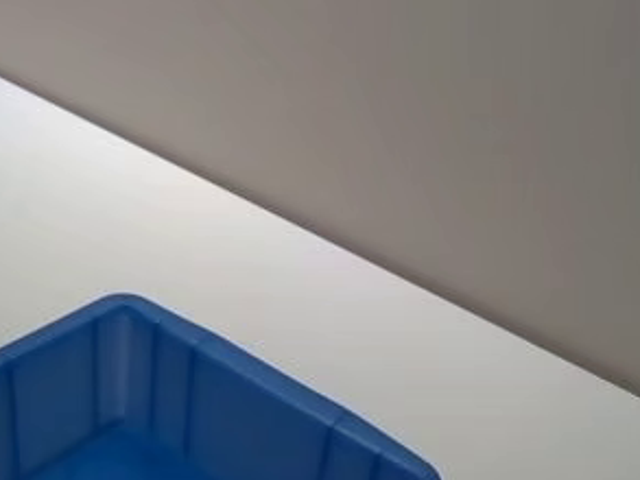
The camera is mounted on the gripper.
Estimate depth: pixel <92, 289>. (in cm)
Its depth is about 50.3 cm.
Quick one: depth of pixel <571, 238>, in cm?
I'd say 50.1 cm.
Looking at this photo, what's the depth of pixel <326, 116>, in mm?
Looks like 570 mm.
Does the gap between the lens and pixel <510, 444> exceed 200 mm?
yep
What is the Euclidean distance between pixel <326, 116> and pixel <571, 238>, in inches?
The distance is about 7.0 in.
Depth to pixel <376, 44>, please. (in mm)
The camera is 534 mm from pixel <376, 44>.
